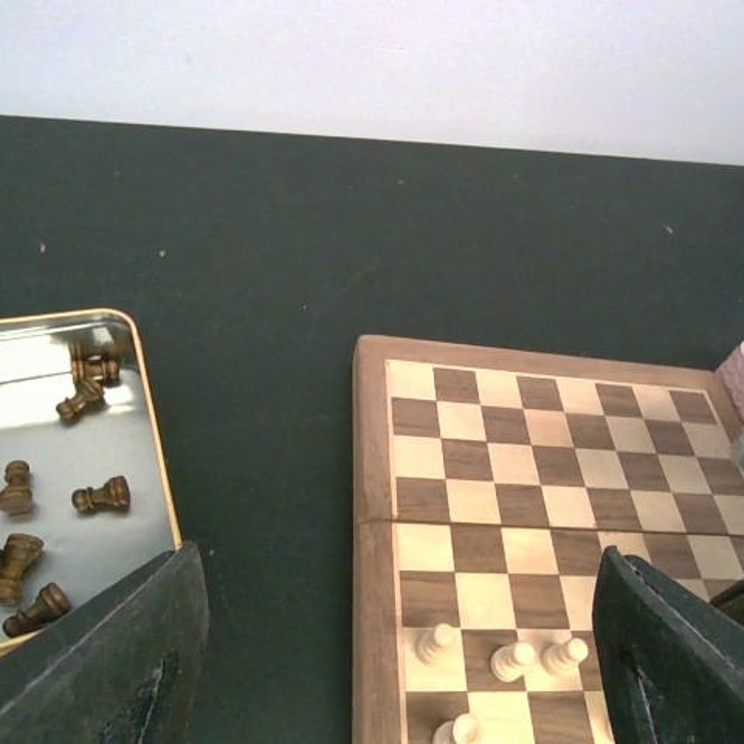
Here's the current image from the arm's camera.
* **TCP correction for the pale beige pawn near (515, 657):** 5 cm right, 17 cm down
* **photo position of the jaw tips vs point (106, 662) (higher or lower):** higher
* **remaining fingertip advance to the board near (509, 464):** 25 cm
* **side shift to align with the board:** 6 cm right
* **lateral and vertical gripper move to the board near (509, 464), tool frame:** 6 cm right, 14 cm down
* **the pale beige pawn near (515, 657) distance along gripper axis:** 13 cm
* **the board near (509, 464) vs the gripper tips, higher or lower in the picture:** higher
